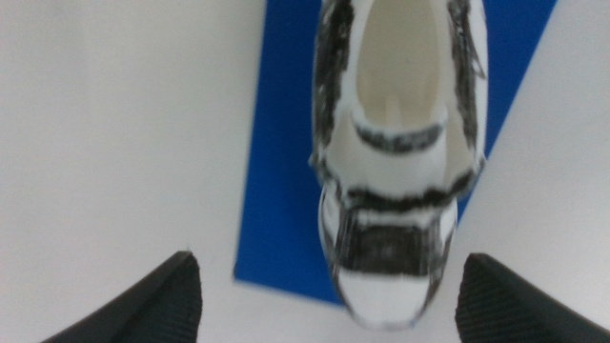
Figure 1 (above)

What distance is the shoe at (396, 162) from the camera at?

15.0 cm.

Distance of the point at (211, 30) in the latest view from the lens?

18.7 cm.

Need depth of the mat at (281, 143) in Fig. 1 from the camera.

20.9 cm.

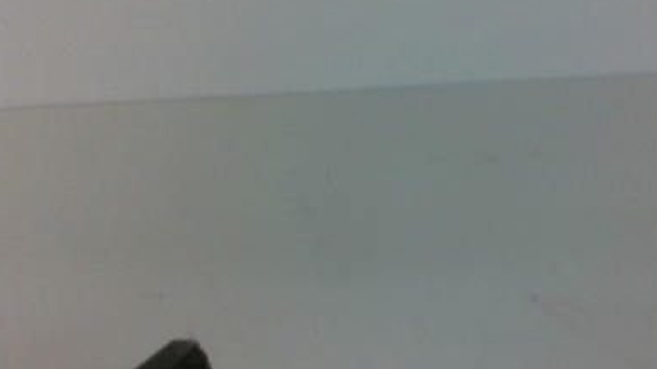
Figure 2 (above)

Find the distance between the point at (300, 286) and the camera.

48.2 cm.

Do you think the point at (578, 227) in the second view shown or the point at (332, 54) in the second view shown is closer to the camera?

The point at (578, 227) in the second view shown.

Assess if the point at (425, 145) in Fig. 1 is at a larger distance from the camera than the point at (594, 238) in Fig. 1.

No.

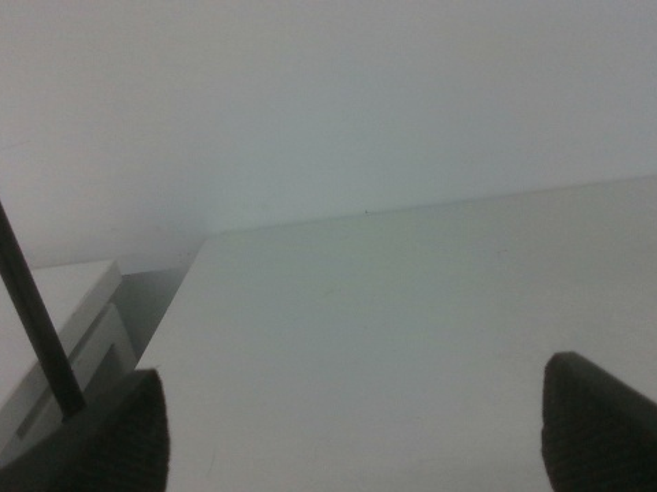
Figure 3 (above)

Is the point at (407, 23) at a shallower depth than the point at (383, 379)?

No.

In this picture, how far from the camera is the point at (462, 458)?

33.2 cm.

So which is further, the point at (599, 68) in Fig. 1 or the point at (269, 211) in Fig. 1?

The point at (269, 211) in Fig. 1.

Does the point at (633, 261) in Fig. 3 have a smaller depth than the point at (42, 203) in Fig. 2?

Yes.

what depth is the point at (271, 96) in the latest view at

59.6 cm.

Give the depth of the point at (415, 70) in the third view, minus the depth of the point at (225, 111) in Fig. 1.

37.6 cm.

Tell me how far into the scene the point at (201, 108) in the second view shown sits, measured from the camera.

65.7 cm.

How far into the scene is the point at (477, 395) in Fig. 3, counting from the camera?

37.5 cm.

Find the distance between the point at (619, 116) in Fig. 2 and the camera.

54.3 cm.

